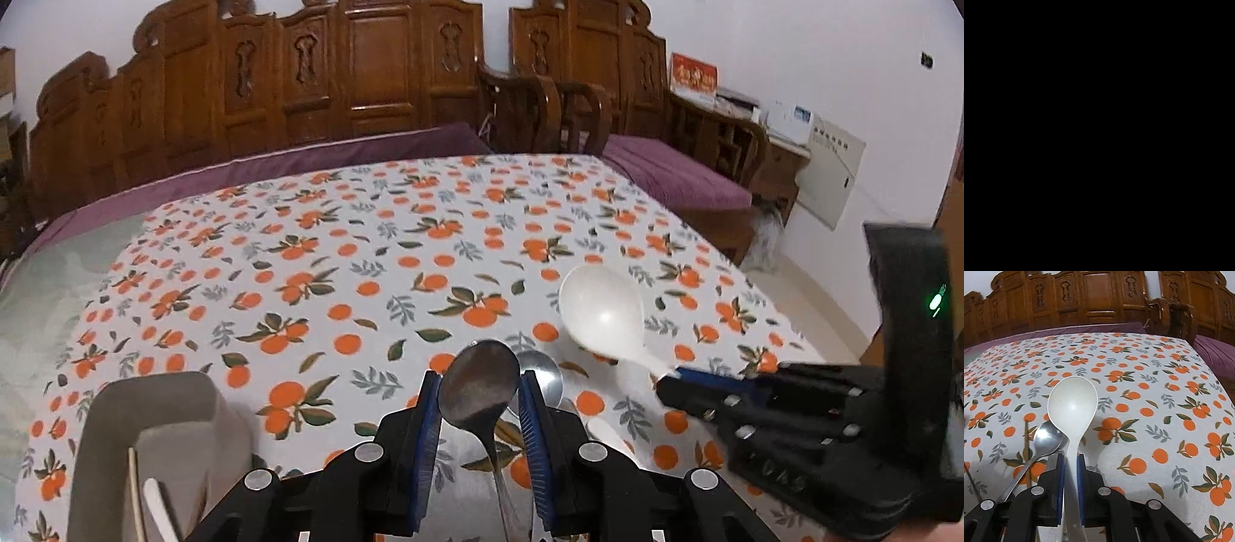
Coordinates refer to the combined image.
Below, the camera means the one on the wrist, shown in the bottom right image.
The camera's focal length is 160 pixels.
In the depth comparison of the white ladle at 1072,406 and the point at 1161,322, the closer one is the white ladle at 1072,406.
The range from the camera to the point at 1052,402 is 166 millimeters.
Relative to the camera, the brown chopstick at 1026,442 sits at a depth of 207 millimeters.
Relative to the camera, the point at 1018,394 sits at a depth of 294 millimeters.
